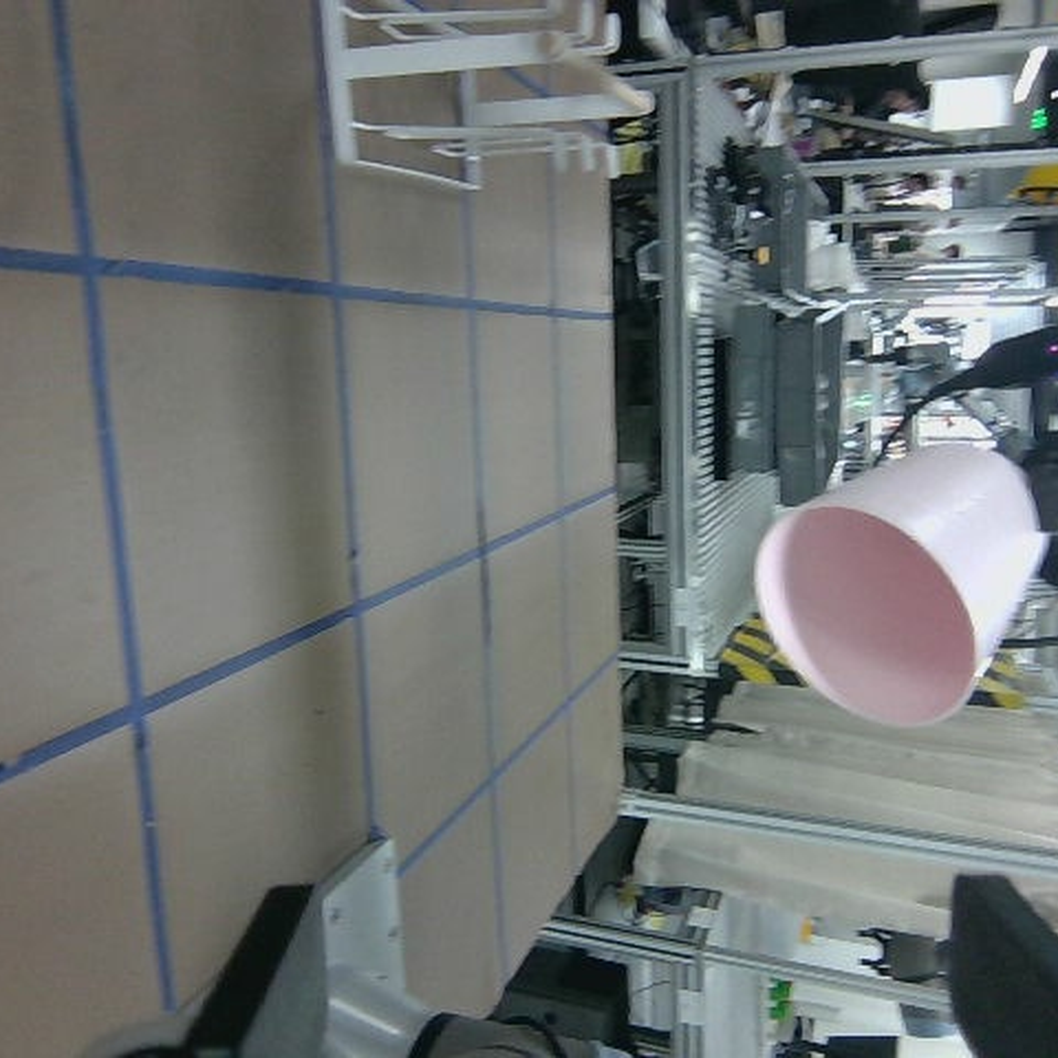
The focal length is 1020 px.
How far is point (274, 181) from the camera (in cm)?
66.5
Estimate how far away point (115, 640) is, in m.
0.556
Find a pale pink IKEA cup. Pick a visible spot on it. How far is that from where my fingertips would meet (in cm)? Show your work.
Where the fingertips would meet: pixel (632, 899), depth: about 16.0 cm
Pale pink IKEA cup: pixel (891, 583), depth: about 42.4 cm
Ahead = object depth - fingertip depth = 42.4 - 16.0 = 26.4 cm
Right of the fingertips: about 12.8 cm
Down from the fingertips: about -3.7 cm
Distance = sqrt(ahead^2 + right^2 + down^2) = sqrt(26.4^2 + 12.8^2 + (-3.7)^2) = 29.6 cm
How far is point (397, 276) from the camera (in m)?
0.831
